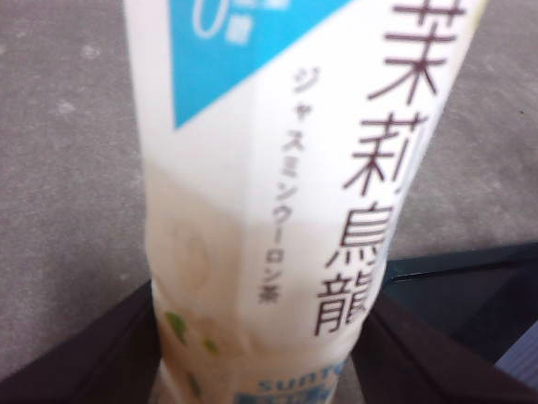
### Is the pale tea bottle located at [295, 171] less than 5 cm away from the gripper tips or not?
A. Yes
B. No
B

